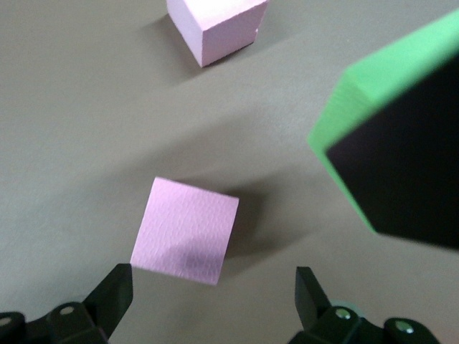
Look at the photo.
gripper lateral delta to the pale pink block at (188, 220): 1.8 centimeters to the left
TCP to the pale pink block at (188, 220) along tool axis: 2.2 centimeters
Fingers up or down in cam image for the pale pink block at (188, 220): up
